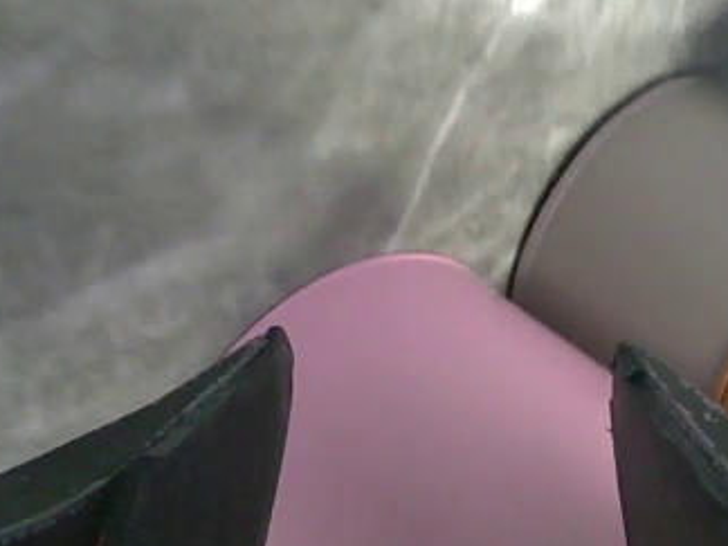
| pixel column 466, row 1 range from camera | 18.7 cm. |
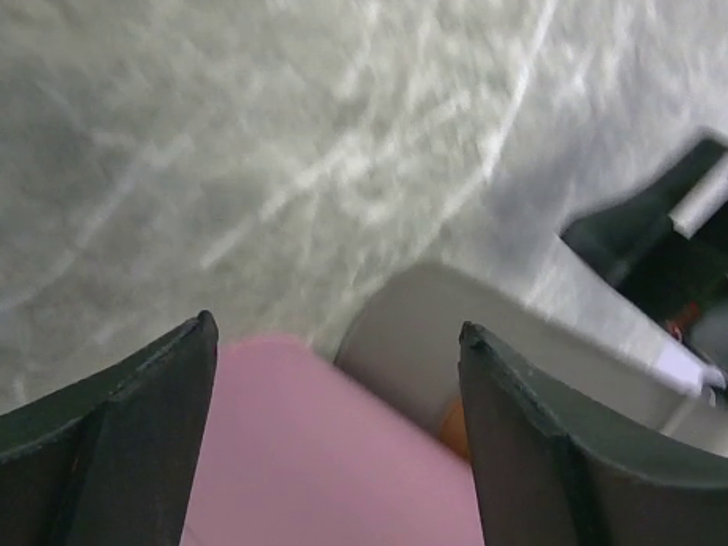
| pixel column 151, row 458 range from camera | 10.6 cm. |
